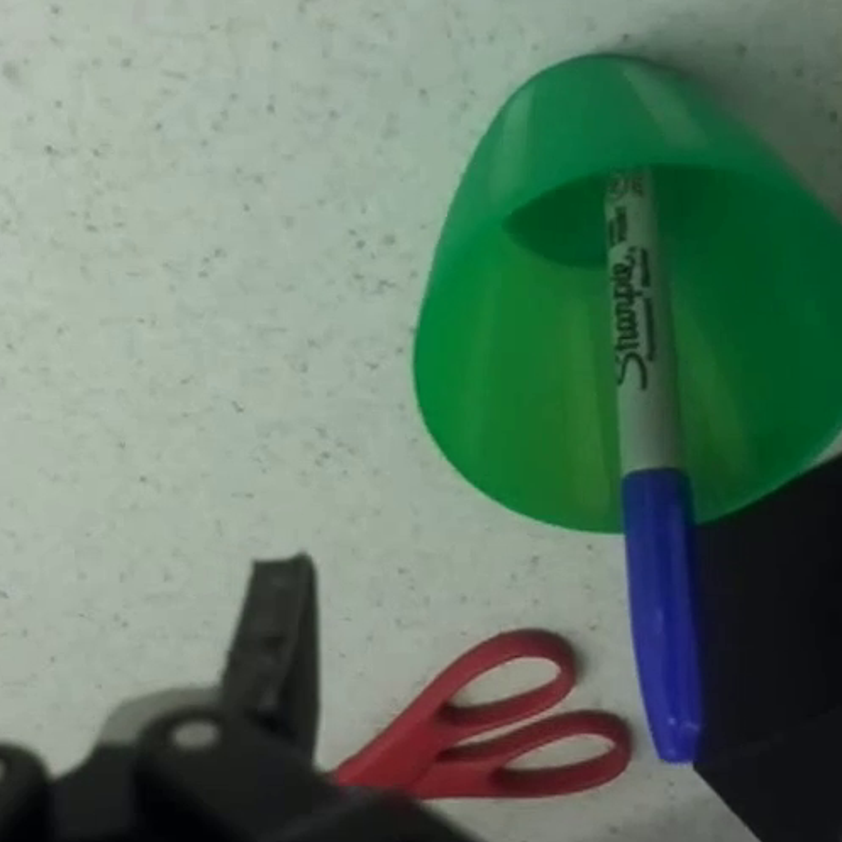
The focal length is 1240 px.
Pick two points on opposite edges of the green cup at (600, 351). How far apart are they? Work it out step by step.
Physical span ≈ 7.7 cm
Edge pixels: (482, 490), (772, 151)
Span in pixels = √((772 − 482)² + (490 − 151)²) = 446 px
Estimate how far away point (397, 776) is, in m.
0.397
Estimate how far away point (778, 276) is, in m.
0.227
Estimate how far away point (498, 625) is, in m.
0.366
